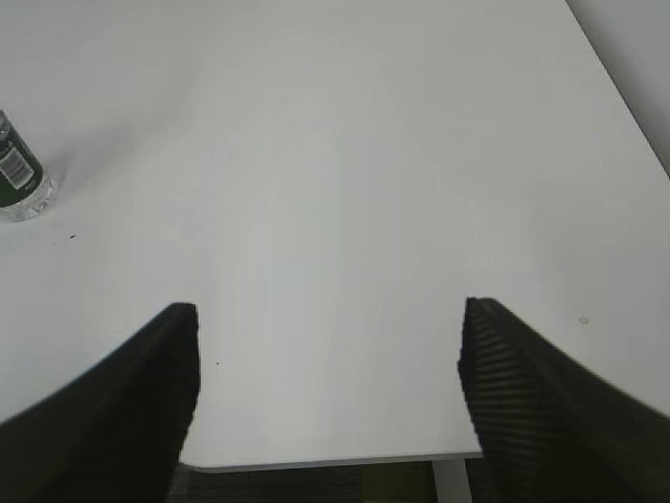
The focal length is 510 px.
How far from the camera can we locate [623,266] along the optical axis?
0.405 m

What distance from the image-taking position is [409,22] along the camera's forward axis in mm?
608

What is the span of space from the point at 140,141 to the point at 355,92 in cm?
21.9

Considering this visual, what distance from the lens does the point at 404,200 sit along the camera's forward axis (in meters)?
0.448

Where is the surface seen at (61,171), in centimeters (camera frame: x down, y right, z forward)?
(-5.6, -25.3, 47.5)

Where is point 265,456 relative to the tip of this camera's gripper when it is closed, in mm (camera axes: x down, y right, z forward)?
(116, -44, 206)

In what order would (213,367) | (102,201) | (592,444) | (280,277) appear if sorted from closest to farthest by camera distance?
(592,444) → (213,367) → (280,277) → (102,201)

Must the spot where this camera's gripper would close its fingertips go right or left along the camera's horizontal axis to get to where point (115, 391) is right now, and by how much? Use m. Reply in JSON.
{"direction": "left", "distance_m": 0.034}

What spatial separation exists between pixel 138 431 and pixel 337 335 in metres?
0.292

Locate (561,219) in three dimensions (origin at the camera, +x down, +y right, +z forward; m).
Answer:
(-0.011, 0.188, 0.433)

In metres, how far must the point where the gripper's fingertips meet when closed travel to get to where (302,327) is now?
0.263

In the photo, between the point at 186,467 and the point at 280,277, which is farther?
the point at 280,277

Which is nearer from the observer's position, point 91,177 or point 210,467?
point 210,467

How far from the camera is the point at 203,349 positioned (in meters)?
0.370

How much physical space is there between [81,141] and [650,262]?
0.513 m

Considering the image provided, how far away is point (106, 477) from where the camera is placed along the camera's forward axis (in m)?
0.074

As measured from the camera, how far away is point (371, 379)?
0.355 m

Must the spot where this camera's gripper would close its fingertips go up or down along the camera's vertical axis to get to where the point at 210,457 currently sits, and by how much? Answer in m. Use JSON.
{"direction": "down", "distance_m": 0.117}

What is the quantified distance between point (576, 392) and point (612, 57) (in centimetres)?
60.5

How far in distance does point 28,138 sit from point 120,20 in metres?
0.205

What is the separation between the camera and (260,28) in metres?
0.605

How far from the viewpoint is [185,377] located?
0.359 ft

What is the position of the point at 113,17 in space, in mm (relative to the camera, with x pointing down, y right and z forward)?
(-258, -269, 622)

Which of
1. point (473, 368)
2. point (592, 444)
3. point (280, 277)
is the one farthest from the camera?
point (280, 277)

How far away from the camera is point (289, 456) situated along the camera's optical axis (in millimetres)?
327

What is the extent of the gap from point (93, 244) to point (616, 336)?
16.11 inches

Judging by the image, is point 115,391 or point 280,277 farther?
point 280,277
